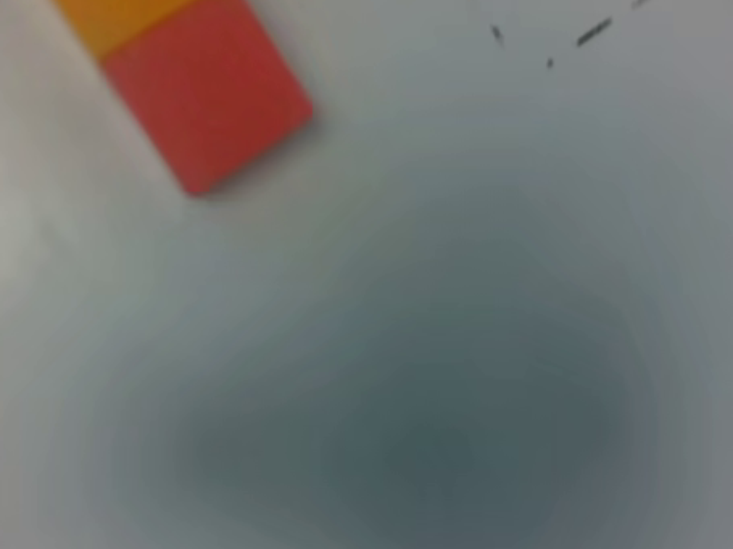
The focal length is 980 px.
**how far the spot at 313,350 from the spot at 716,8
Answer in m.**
0.150

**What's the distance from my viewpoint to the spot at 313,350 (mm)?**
262

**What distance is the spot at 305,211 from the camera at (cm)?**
26.1

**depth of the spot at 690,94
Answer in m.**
0.286

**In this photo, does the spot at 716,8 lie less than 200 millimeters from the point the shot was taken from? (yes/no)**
no

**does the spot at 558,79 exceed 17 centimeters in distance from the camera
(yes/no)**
yes

